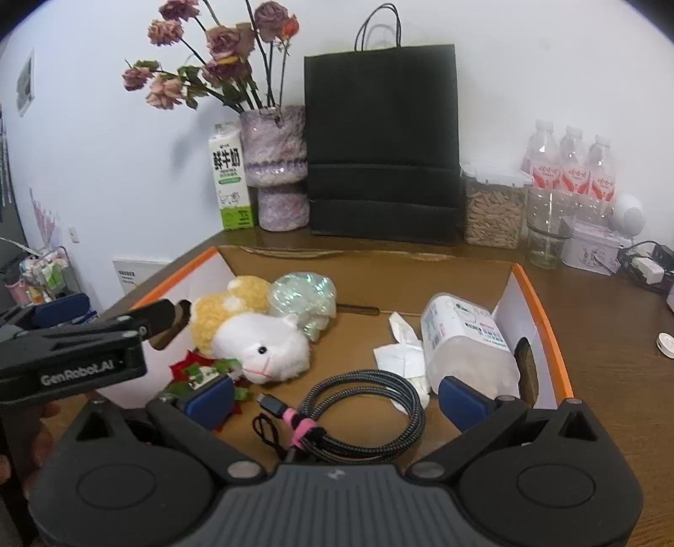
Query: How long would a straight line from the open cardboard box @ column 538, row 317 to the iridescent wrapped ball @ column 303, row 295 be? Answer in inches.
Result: 7.6 inches
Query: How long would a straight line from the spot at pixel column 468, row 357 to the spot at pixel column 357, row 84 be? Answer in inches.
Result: 17.0 inches
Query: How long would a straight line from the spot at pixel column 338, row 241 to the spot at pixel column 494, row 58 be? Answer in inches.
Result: 17.8 inches
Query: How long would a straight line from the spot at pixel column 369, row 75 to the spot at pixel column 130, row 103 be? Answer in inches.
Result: 30.5 inches
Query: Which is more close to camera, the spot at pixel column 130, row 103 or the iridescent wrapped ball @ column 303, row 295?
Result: the iridescent wrapped ball @ column 303, row 295
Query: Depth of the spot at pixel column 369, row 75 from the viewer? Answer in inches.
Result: 15.2 inches
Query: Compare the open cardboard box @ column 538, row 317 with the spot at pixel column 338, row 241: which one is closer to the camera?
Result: the open cardboard box @ column 538, row 317
